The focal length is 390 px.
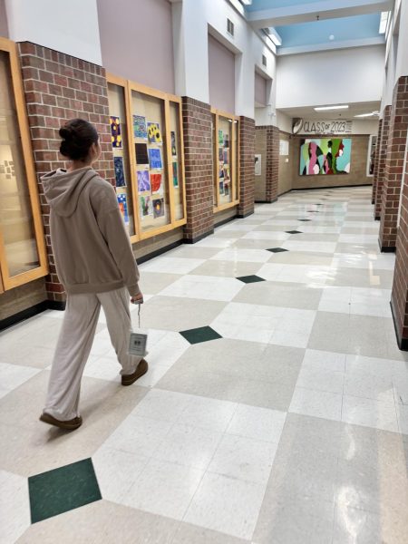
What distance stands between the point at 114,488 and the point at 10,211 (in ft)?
7.13

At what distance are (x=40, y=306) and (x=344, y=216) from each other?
6682 mm

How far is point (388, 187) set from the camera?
4895mm

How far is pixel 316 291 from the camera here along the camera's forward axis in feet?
11.5

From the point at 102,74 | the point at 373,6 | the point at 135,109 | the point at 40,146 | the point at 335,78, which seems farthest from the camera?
the point at 335,78

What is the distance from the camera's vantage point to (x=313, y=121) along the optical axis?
48.2ft

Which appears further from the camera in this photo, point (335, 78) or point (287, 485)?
point (335, 78)

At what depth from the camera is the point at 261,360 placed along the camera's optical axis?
2328mm

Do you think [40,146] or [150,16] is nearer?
[40,146]

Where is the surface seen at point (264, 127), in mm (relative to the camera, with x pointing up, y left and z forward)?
(3905, -1628, 10500)

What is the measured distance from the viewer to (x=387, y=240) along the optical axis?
16.3 feet

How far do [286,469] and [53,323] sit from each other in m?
2.12

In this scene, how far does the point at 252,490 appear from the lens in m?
1.39

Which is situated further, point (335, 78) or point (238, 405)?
point (335, 78)

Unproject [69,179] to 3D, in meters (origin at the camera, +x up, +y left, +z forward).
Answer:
(0.38, 0.54, 1.57)

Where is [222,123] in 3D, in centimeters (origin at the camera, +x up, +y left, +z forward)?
(267, -33, 699)

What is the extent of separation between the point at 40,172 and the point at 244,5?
631 centimetres

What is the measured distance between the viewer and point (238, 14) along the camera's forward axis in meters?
7.03

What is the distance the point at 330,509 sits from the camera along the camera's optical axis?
1307 millimetres

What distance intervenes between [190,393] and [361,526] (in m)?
0.96

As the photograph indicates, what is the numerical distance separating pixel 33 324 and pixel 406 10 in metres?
4.70

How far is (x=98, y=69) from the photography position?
11.2 ft

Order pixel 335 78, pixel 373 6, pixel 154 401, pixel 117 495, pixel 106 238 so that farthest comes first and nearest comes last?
pixel 335 78
pixel 373 6
pixel 154 401
pixel 106 238
pixel 117 495
